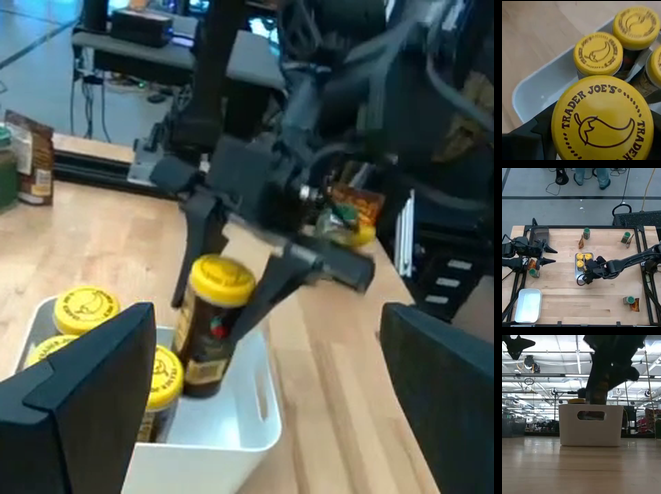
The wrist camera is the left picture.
how far is the lid at (222, 280) away from the gripper tips
Measure in cm. Just the number.
19.8

